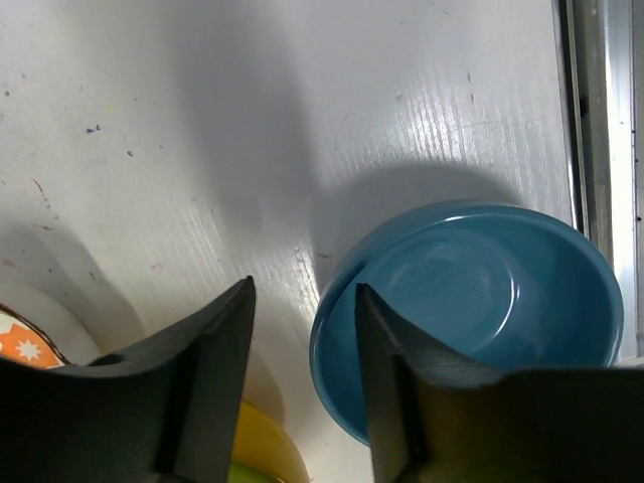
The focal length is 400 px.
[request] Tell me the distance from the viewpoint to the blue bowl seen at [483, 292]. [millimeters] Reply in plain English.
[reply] Somewhere near 179 millimeters.
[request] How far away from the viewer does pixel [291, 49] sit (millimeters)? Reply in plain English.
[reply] 145 millimeters from the camera.
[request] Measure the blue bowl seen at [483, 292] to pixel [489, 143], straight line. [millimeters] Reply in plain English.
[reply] Just about 66 millimeters.
